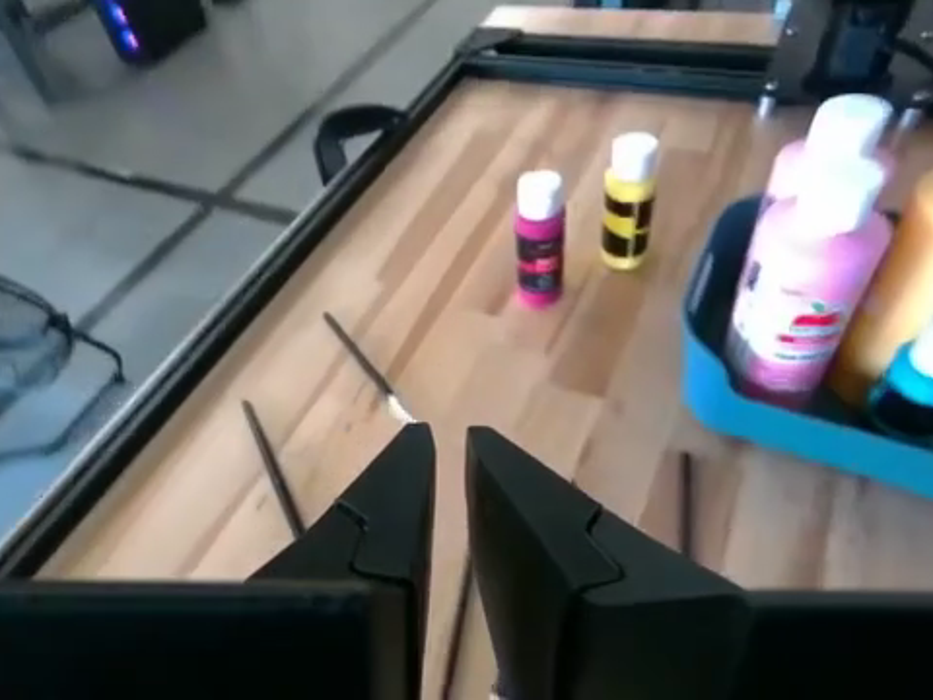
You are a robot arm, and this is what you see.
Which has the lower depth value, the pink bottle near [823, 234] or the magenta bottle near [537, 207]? The pink bottle
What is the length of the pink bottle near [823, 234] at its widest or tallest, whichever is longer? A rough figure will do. 0.13 m
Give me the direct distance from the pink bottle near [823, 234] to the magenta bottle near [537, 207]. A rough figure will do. 0.17 m
